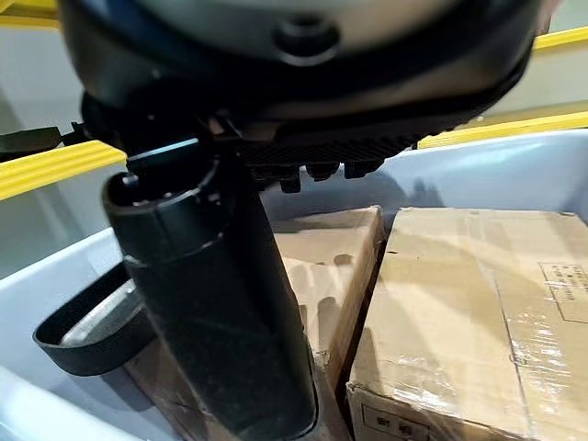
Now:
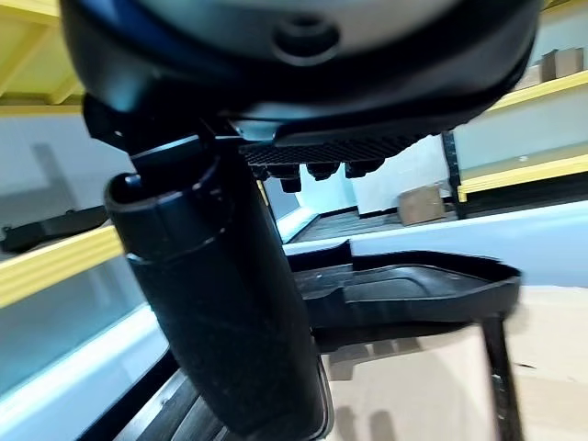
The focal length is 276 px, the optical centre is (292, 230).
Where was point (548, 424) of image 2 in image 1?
[393, 283]
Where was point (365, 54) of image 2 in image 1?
on the gripper
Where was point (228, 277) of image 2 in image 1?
on the gripper
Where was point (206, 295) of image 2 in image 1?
on the gripper
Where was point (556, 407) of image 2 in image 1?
[402, 275]
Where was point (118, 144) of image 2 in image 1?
on the gripper
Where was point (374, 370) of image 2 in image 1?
[293, 263]
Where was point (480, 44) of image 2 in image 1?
on the gripper
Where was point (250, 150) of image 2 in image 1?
on the gripper
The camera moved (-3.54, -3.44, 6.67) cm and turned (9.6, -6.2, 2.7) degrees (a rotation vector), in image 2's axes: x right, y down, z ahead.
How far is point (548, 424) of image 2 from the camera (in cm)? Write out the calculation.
In image 1: (393, 283)
Lens distortion: too large to triangulate
Estimated depth: about 16.8 cm
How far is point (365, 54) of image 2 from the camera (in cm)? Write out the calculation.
In image 1: it moves with the camera, so can't triangulate
Estimated depth: about 4.8 cm
